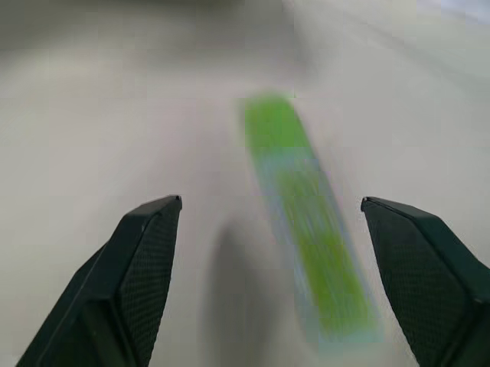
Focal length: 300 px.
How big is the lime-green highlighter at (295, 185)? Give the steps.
Physical span: about 12.0 cm
Edge pixels: (265, 96), (347, 341)
Span in the image = sqrt((347 - 265)^2 + (341 - 96)^2) = 258 px
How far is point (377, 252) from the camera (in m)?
0.094
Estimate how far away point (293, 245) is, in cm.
12.2
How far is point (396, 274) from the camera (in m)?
0.079
